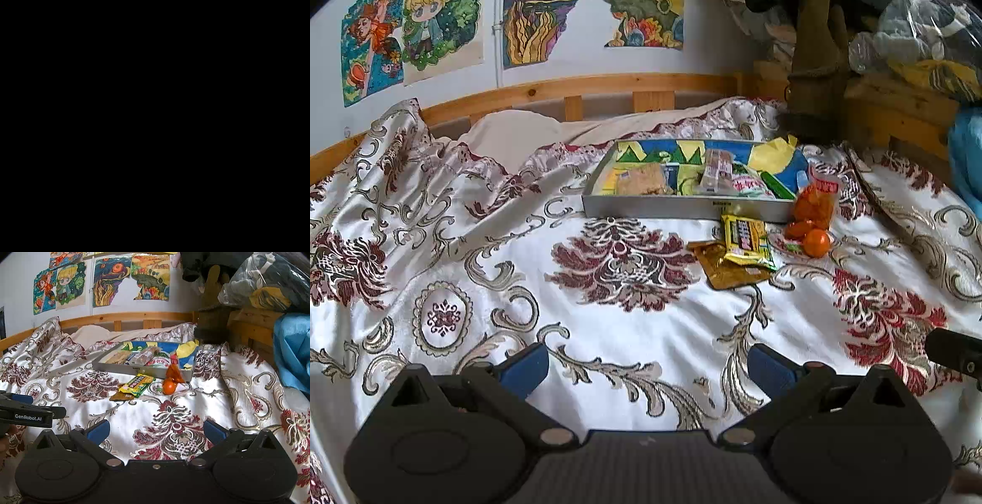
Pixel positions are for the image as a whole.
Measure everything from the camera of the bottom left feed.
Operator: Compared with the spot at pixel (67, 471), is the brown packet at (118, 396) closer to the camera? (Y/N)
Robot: N
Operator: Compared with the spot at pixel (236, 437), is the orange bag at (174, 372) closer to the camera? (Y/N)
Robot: N
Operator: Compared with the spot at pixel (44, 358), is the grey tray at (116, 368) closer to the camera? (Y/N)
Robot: Y
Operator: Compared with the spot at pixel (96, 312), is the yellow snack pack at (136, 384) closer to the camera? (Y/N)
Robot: Y
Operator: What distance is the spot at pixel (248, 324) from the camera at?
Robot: The depth is 43.1 centimeters.
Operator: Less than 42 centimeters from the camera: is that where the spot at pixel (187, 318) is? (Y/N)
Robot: N
